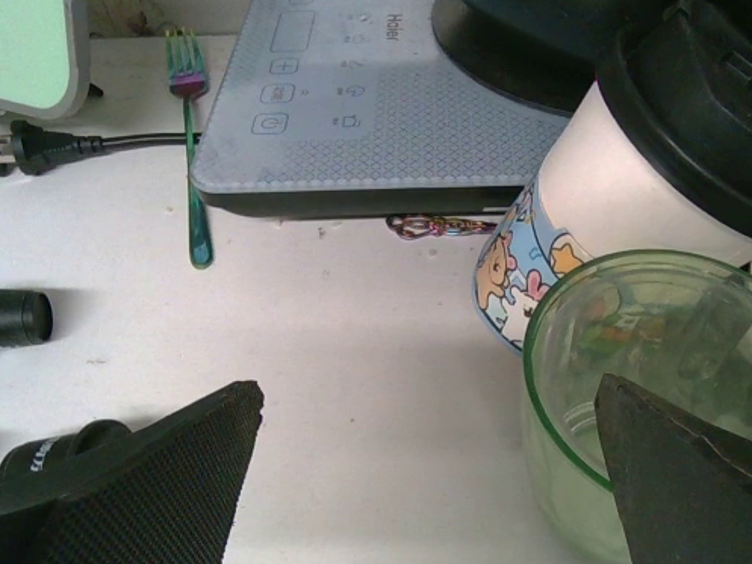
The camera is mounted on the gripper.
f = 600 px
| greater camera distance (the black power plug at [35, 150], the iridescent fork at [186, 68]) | iridescent fork |
